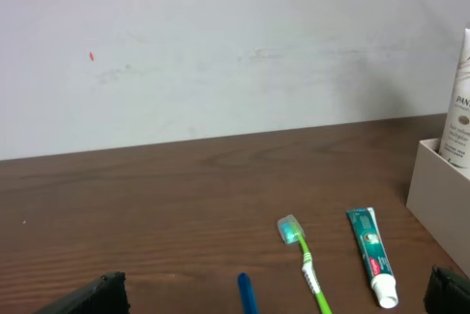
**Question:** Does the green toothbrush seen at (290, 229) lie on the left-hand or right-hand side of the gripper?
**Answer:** right

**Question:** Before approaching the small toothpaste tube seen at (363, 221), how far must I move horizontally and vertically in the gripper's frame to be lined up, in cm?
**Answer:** right: 10.5 / down: 13.2

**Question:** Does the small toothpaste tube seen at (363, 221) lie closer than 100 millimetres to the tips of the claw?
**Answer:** no

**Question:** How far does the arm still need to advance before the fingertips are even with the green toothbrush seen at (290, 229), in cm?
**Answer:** 22.8

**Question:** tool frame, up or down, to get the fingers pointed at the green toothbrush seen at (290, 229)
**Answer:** down

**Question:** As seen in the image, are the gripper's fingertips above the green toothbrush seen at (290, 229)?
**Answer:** no

